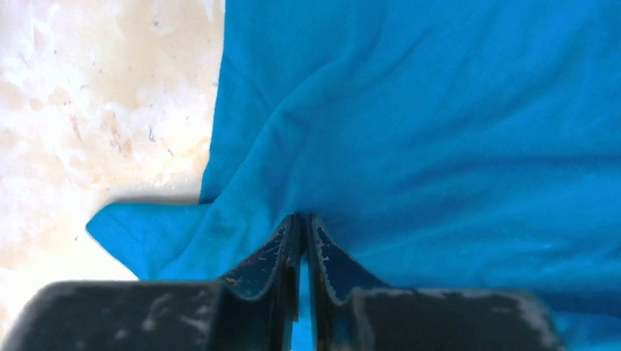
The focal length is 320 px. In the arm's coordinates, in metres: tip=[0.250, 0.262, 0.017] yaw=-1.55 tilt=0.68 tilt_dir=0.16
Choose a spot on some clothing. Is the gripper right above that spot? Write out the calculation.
Clothing: pixel (439, 110)
Spot straight below the gripper: (302, 219)
Offset right in the picture ≈ 0.058 m
Offset up in the picture ≈ 0.051 m
Picture right, in the arm's axes = (cos(yaw), sin(yaw)) = (cos(-1.55), sin(-1.55)) = (0.021, -1.000)
Picture up, in the arm's axes = (-sin(yaw), cos(yaw)) = (1.000, 0.021)
Move = offset right × picture right + offset up × picture up = 0.058 × (0.021, -1.000) + 0.051 × (1.000, 0.021) = (0.052, -0.057) m
Target = tip + move = (0.250, 0.262) + (0.052, -0.057) = (0.302, 0.205) m
Length of the move = √(0.052² + (-0.057)²) = 0.077 m
Lined up (within 0.02 m)? 0.077 ≥ 0.02, so no
